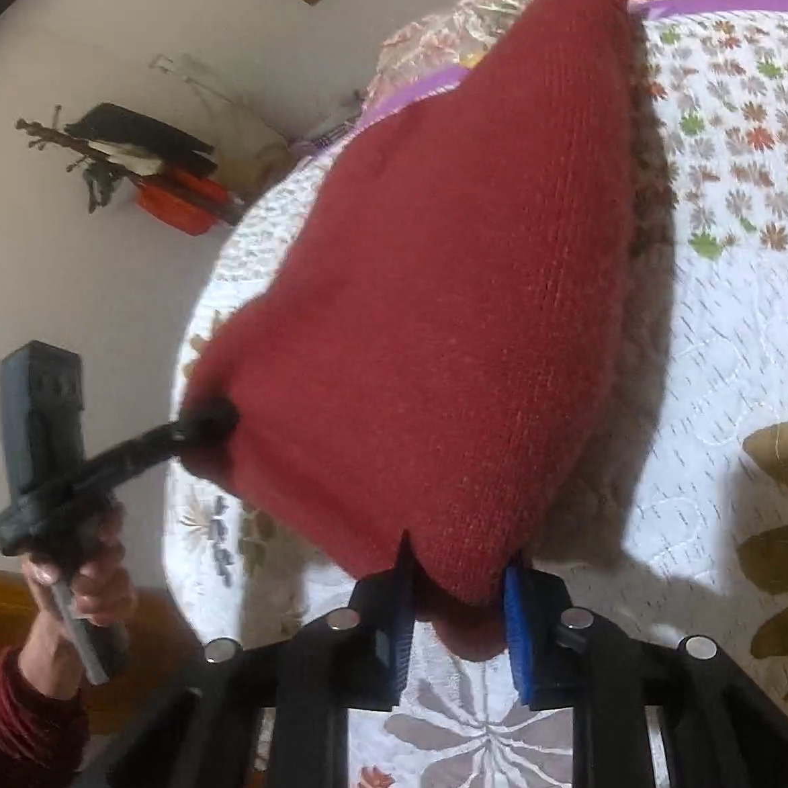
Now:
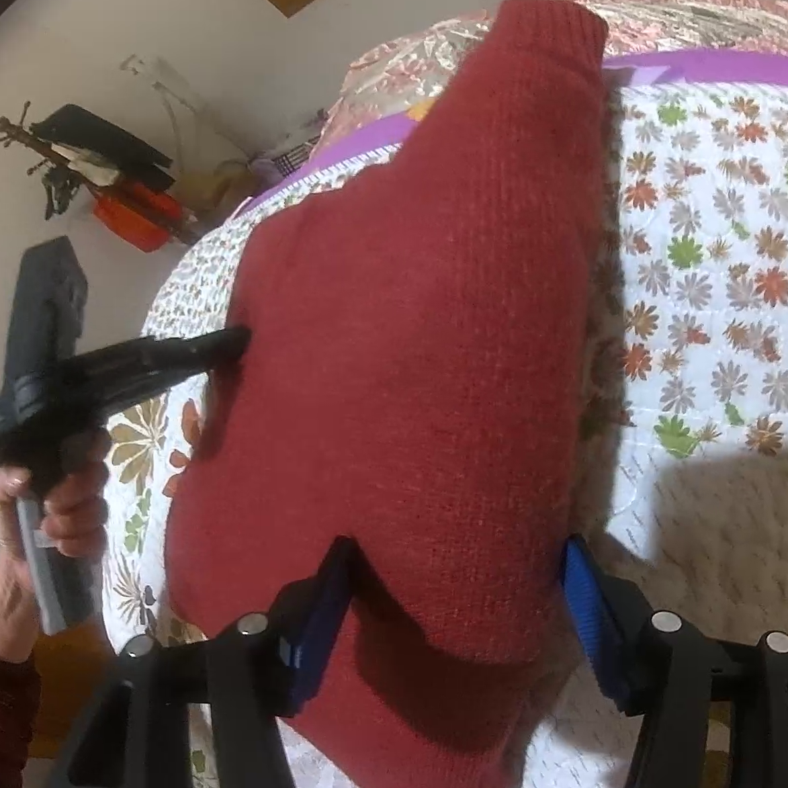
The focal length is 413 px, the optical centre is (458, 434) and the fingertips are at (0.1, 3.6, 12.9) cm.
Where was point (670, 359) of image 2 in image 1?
[692, 195]
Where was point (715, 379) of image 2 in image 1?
[728, 203]
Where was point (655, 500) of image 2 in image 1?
[698, 289]
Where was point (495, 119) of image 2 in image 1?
[540, 52]
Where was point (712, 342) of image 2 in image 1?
[721, 180]
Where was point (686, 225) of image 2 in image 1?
[690, 107]
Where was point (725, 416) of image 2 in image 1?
[741, 227]
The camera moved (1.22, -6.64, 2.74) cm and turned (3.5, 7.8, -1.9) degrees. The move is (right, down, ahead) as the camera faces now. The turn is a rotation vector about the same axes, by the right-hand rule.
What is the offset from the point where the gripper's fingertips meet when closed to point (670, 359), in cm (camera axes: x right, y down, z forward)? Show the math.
In image 1: (692, 195)
Lens distortion: too large to triangulate
Depth ≈ 12.7 cm
Right of the camera ≈ 7.3 cm
Down from the camera ≈ -2.6 cm
Offset = (right, down, depth) - fingertips = (7.3, -2.6, 12.7) - (0.1, 3.6, 12.9) = (7.2, -6.2, -0.2) cm
If I closed now, would that point be between the fingertips? no
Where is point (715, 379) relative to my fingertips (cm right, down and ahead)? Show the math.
In image 1: (728, 203)
Lens distortion: too large to triangulate
Depth ≈ 11.6 cm
Right of the camera ≈ 8.4 cm
Down from the camera ≈ -1.8 cm
Offset = (right, down, depth) - fingertips = (8.4, -1.8, 11.6) - (0.1, 3.6, 12.9) = (8.3, -5.4, -1.3) cm
If I closed now, would that point be between the fingertips? no
